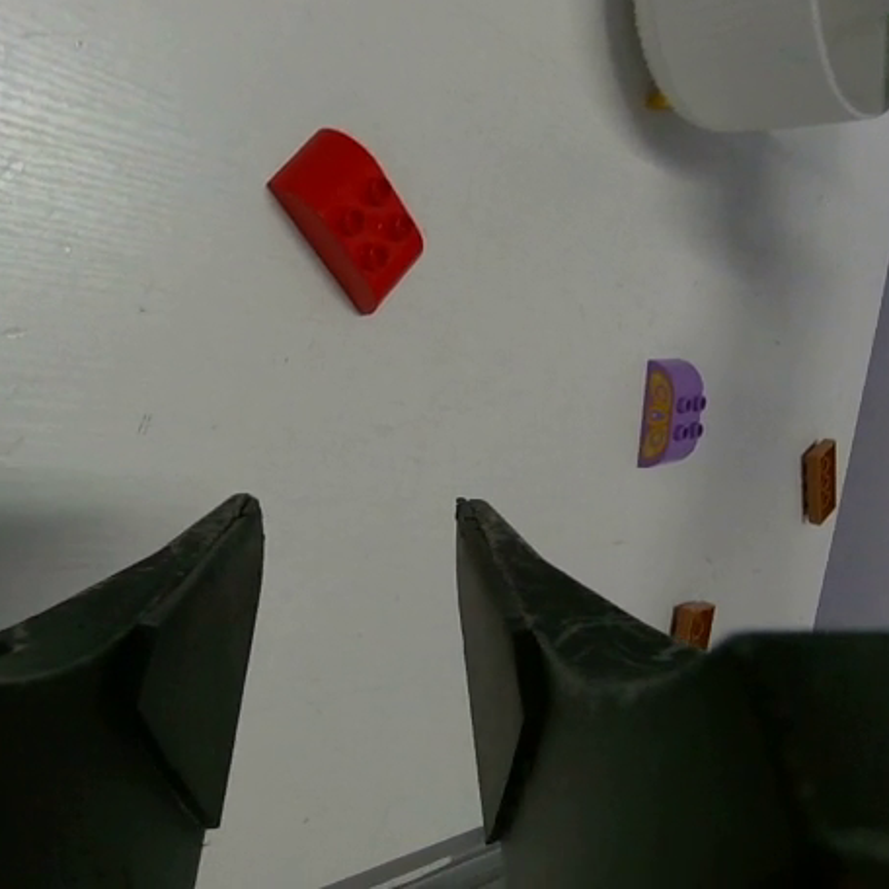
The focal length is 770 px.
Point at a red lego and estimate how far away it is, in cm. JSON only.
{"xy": [332, 188], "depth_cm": 26.3}
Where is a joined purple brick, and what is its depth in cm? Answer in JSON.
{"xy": [675, 400], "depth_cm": 42.8}
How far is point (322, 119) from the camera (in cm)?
27.5
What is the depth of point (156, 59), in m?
0.23
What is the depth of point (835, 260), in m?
0.58
